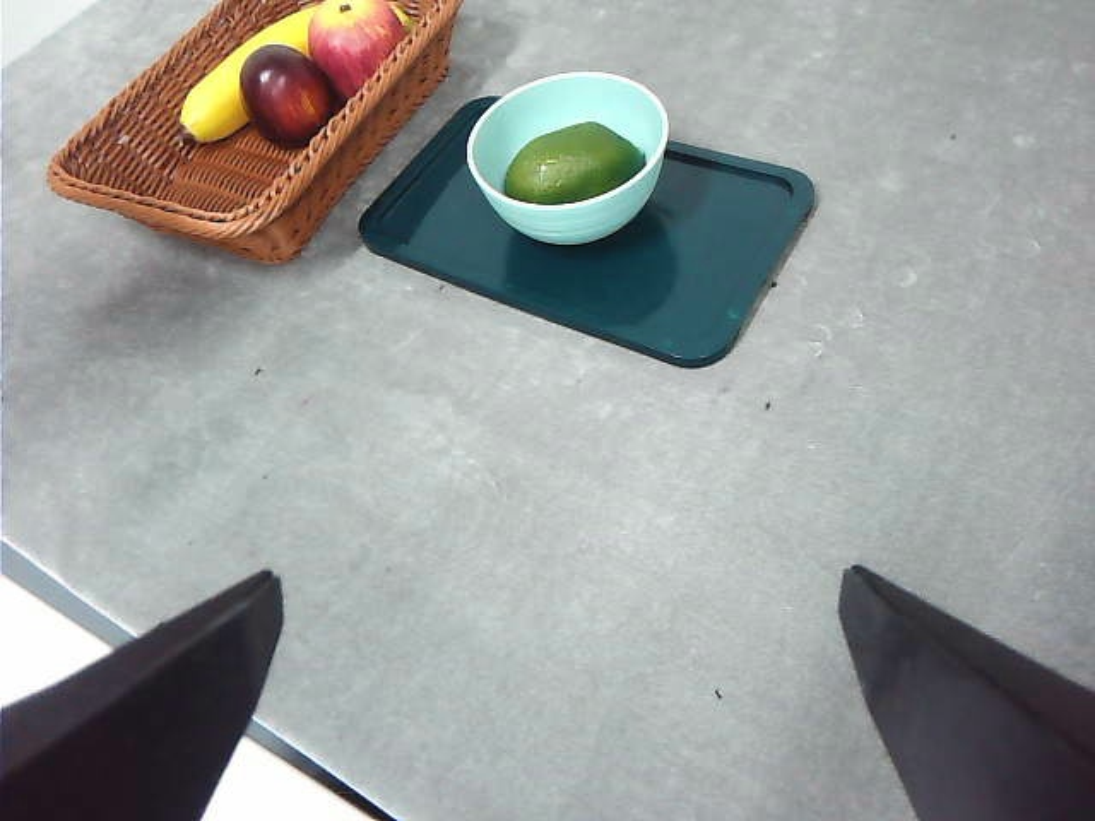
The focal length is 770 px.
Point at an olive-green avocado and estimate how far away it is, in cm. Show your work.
Position in the image: (574, 161)
Opposite edges: (506, 183), (634, 146)
Apparent size = √((634 − 506)² + (183 − 146)²) = 133 px
Physical size ≈ 8.2 cm
Depth = focal length × physical size / apparent size = 770 × 8.2 / 133 = 47.5 cm
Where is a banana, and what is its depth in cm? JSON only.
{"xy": [233, 94], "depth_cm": 55.5}
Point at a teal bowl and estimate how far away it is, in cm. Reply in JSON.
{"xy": [567, 211], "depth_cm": 43.2}
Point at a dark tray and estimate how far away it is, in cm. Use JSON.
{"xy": [719, 257], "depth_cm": 46.6}
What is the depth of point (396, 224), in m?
0.52
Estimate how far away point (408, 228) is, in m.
0.52
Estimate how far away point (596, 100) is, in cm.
49.1
